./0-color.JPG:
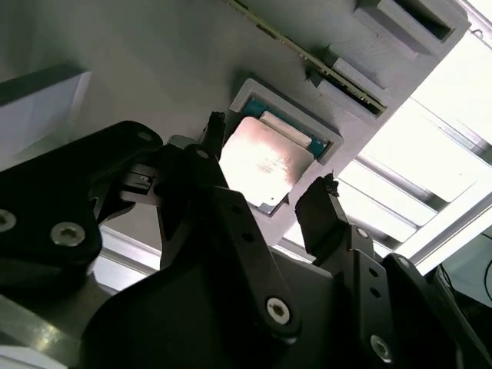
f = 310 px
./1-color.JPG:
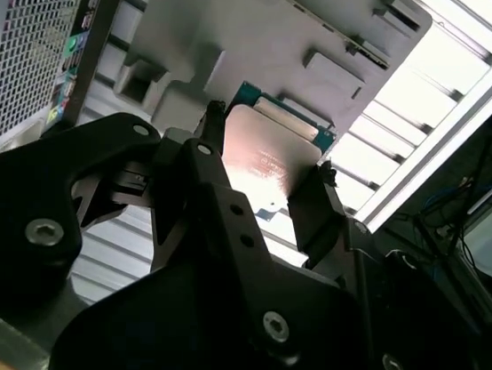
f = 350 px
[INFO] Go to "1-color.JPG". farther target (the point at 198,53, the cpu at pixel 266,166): point at 198,53
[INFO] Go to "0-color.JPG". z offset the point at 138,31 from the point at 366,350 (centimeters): 8
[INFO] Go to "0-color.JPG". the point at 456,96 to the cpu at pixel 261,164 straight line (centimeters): 11
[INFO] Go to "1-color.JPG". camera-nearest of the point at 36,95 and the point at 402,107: point at 36,95
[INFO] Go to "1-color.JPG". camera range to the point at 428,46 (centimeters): 31
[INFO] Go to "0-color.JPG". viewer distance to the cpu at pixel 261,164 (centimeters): 16
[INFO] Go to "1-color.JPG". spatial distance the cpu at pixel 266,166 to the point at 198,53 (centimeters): 20
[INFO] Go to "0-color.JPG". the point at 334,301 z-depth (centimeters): 8
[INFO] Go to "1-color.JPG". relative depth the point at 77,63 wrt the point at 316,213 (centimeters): 17
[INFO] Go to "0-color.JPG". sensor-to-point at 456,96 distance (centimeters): 16
